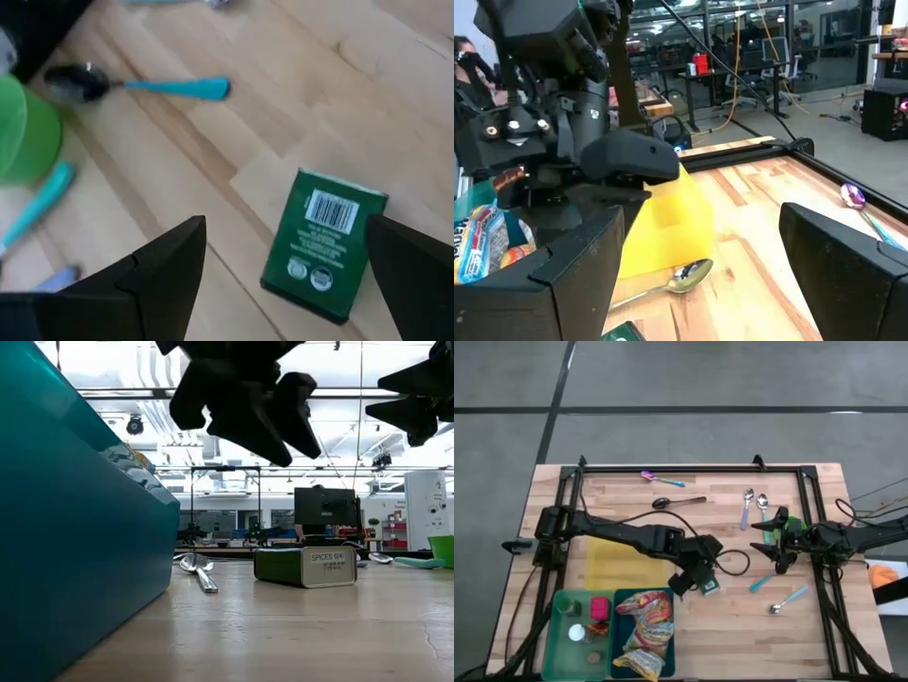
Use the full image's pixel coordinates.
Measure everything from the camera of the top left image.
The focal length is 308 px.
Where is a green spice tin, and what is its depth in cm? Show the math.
Pixel: (325, 243)
Edge pixels: (301, 306), (343, 181)
Apparent size = √((343 - 301)² + (306 - 181)²) = 132 px
Actual size ≈ 7.9 cm
Distance = focal length · actual size / apparent size = 308 · 7.9 / 132 = 18.4 cm
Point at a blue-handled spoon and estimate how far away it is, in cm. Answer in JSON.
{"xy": [142, 85], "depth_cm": 29.6}
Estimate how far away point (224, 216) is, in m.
0.245
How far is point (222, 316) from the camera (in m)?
0.230
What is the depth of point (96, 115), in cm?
31.5
